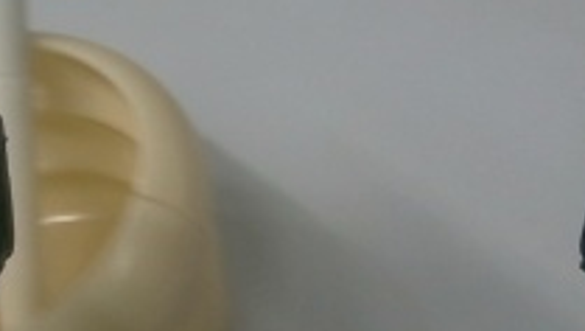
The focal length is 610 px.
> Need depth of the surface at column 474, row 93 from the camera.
26.8 centimeters
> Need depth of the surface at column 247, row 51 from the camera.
27.8 centimeters
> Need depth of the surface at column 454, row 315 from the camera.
21.5 centimeters
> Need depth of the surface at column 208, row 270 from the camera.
14.2 centimeters
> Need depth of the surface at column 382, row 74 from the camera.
27.3 centimeters
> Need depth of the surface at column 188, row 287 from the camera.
13.1 centimeters
